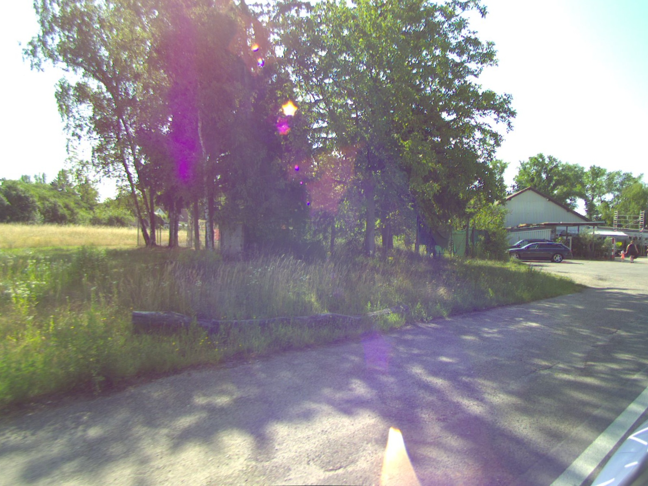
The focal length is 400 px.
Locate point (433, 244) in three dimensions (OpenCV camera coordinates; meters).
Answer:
(6.14, 0.04, 22.49)

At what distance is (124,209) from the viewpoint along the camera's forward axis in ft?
81.1

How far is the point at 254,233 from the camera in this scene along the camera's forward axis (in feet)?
48.5

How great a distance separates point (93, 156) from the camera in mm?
21006

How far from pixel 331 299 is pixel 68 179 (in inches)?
935

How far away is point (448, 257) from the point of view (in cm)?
2018

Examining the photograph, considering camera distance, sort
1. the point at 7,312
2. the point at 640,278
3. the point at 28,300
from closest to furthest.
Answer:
the point at 7,312
the point at 28,300
the point at 640,278

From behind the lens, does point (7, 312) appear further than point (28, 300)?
No

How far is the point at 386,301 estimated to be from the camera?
326 inches

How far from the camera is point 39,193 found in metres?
67.6

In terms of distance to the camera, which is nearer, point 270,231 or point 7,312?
point 7,312

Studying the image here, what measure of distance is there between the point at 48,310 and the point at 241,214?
8383 millimetres

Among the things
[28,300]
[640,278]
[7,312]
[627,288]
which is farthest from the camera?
[640,278]

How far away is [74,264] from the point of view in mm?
9103

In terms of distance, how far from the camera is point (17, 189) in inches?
2337

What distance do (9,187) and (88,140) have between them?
49.7 metres

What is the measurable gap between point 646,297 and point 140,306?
1283 centimetres

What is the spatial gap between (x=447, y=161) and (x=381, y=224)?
12.2ft

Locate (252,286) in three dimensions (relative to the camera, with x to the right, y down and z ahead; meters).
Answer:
(-1.28, 0.76, 7.20)

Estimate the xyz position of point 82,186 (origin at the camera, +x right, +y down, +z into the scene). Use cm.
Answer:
(-1308, -292, 2158)

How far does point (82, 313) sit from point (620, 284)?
682 inches

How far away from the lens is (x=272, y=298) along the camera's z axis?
7353mm

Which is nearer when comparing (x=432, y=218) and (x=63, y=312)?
(x=63, y=312)
